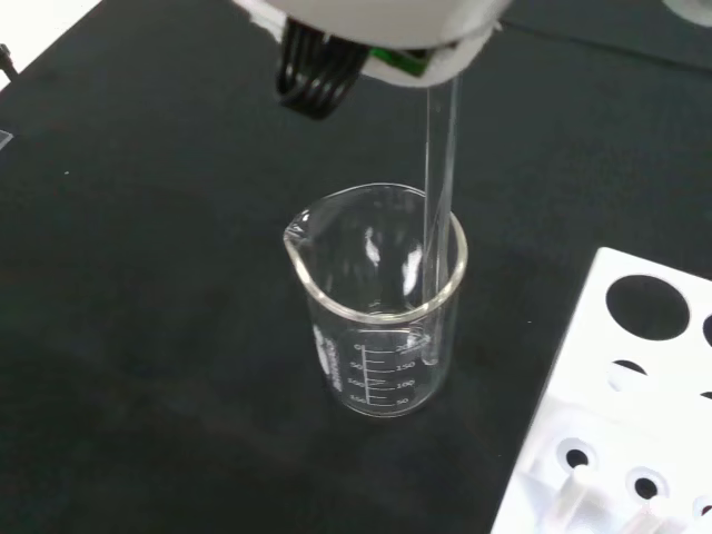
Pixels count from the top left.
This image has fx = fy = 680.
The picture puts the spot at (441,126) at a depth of 443 mm.
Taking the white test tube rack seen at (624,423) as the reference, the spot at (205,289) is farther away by 142 mm.
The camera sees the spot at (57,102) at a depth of 476 mm.
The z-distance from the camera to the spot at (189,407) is 337 mm.
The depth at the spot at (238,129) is 452 mm.
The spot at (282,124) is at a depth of 453 mm.
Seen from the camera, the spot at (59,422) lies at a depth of 336 mm.
